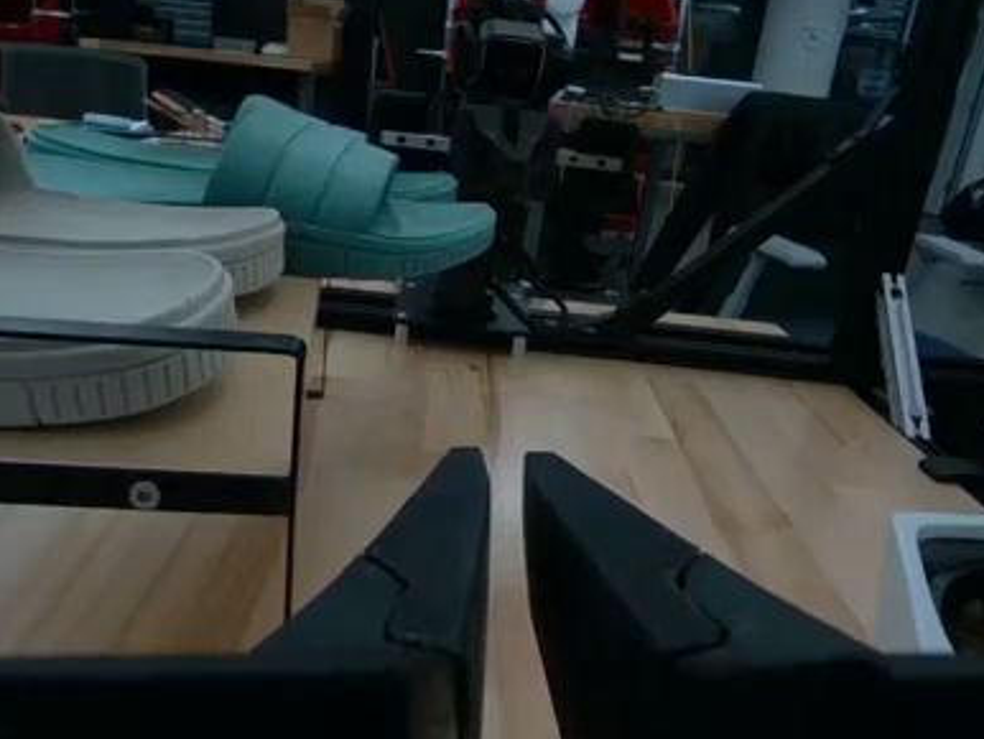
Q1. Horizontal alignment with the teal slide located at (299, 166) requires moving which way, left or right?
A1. left

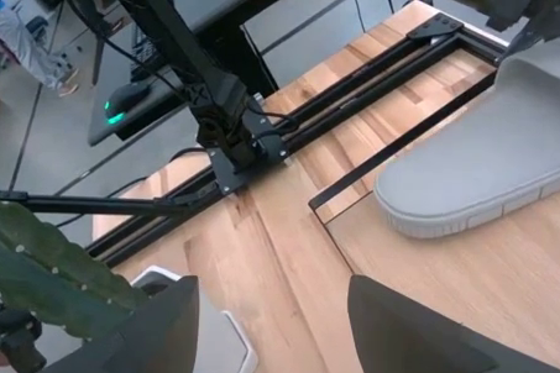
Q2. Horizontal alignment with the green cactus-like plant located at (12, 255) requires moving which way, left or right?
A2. left

